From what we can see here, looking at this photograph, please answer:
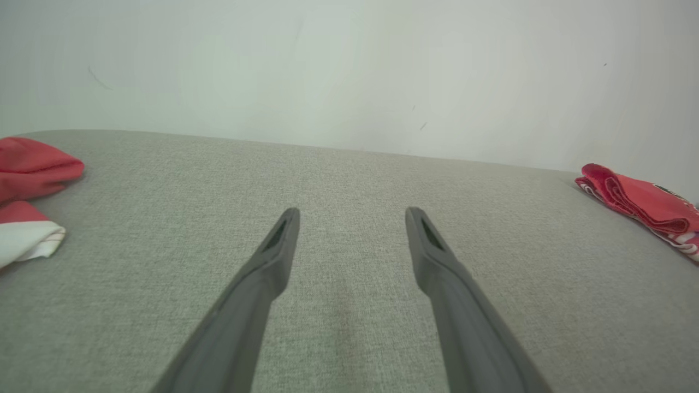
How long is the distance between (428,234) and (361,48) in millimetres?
435

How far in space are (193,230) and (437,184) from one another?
9.68 inches

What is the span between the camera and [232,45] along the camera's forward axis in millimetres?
409

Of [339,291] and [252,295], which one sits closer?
[252,295]

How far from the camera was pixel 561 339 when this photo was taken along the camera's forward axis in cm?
16.1

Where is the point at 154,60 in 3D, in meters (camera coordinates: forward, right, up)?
(0.400, -0.295, 0.196)

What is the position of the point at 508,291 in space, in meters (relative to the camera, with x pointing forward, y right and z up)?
(0.185, 0.115, -0.073)

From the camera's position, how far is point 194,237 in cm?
17.8

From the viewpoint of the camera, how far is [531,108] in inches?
22.08

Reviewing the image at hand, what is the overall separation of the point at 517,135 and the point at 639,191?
0.280 meters

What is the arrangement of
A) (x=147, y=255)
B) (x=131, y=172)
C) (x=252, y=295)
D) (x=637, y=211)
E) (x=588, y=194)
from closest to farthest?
1. (x=252, y=295)
2. (x=147, y=255)
3. (x=131, y=172)
4. (x=637, y=211)
5. (x=588, y=194)

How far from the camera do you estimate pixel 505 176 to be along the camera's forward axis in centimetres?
37.8

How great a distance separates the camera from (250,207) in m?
0.213

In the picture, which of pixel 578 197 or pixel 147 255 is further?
pixel 578 197

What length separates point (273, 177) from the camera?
0.258 meters

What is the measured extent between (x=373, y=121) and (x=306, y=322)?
43.1cm

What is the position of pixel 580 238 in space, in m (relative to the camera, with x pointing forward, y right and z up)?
(0.260, 0.238, -0.051)

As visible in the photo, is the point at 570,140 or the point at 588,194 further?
the point at 570,140

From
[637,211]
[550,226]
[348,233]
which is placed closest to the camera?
[348,233]

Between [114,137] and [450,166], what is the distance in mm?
418

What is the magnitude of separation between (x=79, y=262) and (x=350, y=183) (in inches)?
8.16

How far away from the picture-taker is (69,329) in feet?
0.393

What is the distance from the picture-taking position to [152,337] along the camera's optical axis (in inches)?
4.89
